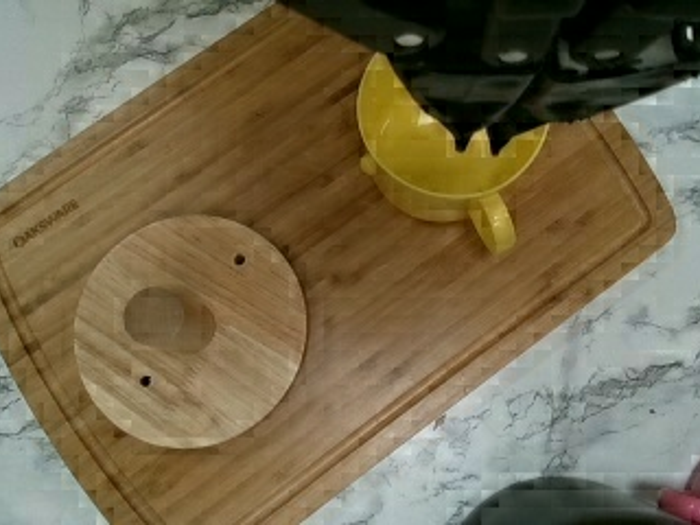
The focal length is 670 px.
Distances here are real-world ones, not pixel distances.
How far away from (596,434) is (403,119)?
0.241 m

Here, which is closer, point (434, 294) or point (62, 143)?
point (434, 294)

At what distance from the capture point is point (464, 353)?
1.426ft

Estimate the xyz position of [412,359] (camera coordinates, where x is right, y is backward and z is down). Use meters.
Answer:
(0.040, -0.433, 0.063)

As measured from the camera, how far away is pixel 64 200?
0.464 m

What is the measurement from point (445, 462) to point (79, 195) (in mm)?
302

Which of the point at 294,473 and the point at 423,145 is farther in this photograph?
the point at 423,145

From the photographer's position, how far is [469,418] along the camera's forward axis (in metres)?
0.441

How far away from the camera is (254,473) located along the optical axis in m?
0.421

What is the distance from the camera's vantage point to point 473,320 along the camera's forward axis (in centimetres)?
43.8

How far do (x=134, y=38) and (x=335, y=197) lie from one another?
19.5 cm

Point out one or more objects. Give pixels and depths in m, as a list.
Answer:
- round wooden lid (189, 331): 0.364 m
- wooden cutting board (324, 285): 0.442 m
- yellow mug (432, 176): 0.449 m

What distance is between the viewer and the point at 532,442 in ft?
1.428

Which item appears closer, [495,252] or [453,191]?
[495,252]

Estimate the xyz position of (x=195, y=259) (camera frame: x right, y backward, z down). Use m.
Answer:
(-0.096, -0.422, -0.002)

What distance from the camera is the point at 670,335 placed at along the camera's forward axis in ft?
1.455

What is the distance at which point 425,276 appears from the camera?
442 mm

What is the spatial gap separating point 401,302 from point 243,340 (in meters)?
0.104
